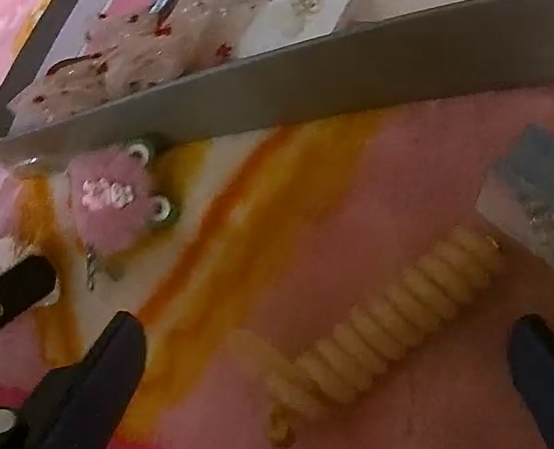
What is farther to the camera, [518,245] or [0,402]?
[0,402]

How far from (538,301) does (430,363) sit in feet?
0.10

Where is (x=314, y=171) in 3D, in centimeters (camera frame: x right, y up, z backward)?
(1.2, 1.8, -16.3)

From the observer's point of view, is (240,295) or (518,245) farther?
(240,295)

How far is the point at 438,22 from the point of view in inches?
4.67

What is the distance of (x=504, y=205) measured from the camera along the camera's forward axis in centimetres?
10.0

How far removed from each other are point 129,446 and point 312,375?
0.09 metres

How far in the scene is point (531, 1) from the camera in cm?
10.5

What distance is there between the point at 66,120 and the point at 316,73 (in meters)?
0.11

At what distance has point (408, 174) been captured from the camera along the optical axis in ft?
0.47

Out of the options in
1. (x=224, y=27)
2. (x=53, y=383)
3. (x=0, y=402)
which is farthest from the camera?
(x=0, y=402)

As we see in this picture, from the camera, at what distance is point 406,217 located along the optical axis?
139 mm

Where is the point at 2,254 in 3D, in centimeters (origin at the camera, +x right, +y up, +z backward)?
(-13.2, -1.6, -21.0)

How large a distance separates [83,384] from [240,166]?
0.361ft

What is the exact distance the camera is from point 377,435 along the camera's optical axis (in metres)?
0.12

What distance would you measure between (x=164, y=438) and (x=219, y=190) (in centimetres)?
9.1

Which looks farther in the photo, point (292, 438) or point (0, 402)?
point (0, 402)

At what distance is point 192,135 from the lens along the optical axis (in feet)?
0.63

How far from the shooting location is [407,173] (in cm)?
14.4

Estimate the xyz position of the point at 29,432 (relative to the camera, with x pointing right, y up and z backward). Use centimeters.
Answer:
(-4.4, -3.7, -7.3)

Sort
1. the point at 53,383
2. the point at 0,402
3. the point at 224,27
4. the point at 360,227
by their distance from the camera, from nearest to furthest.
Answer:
the point at 53,383 < the point at 360,227 < the point at 224,27 < the point at 0,402

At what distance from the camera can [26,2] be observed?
1.487ft

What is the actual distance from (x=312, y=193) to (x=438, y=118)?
0.155 ft
